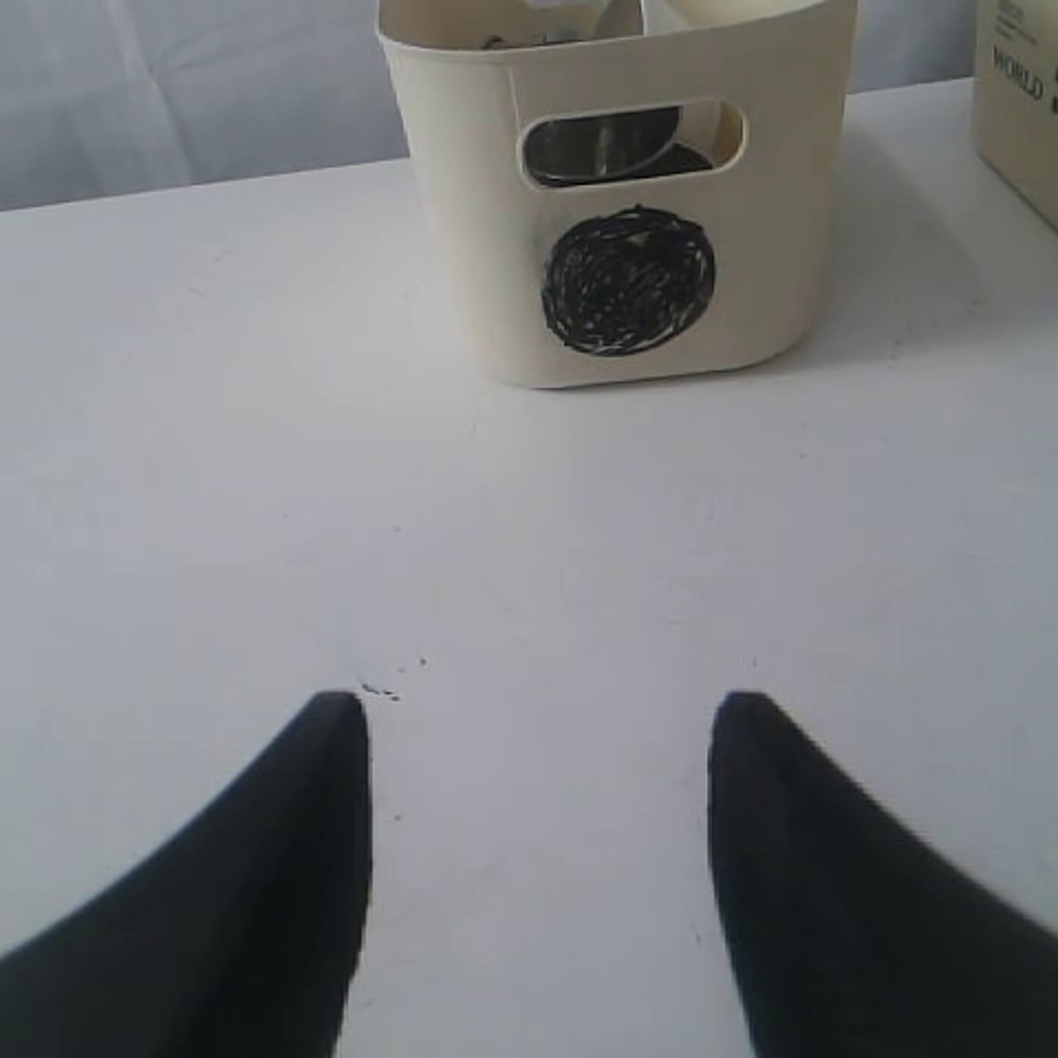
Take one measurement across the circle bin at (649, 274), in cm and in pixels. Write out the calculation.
Physical size: about 15.3 cm
Edge pixels: (422, 193), (829, 193)
Size in pixels = 829 - 422 = 407 px
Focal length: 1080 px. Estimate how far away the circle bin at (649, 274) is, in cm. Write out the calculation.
Depth = focal length * physical size / size in pixels = 1080 * 15.3 / 407 = 40.6 cm
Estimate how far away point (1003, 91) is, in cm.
53.3
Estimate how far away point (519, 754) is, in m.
0.306
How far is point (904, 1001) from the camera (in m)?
0.077
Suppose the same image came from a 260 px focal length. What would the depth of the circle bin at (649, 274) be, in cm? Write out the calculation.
Depth = focal length * physical size / size in pixels = 260 * 15.3 / 407 = 9.8 cm
